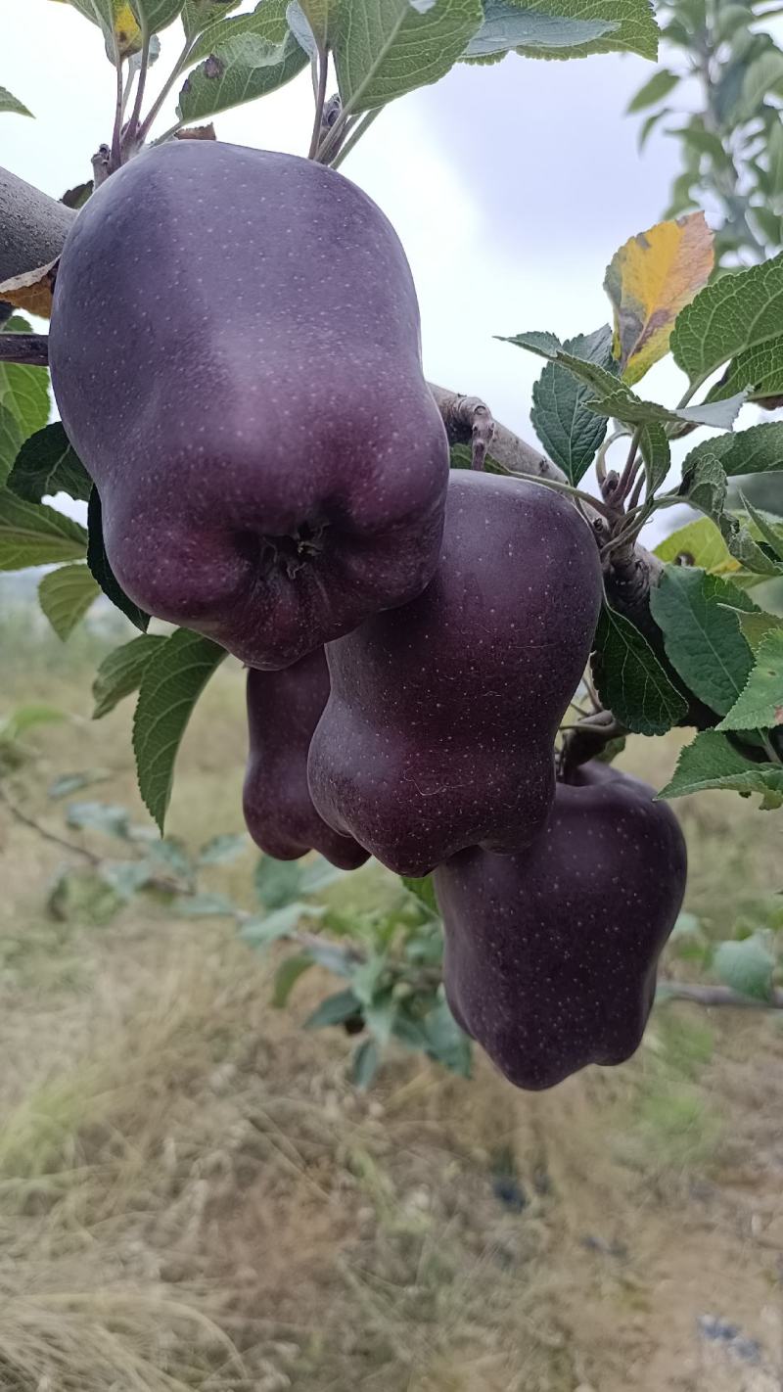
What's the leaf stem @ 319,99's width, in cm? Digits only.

0.2

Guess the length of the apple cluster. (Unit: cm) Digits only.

18.0

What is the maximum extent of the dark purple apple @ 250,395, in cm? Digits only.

8.6

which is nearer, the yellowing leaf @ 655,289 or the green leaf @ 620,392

green leaf

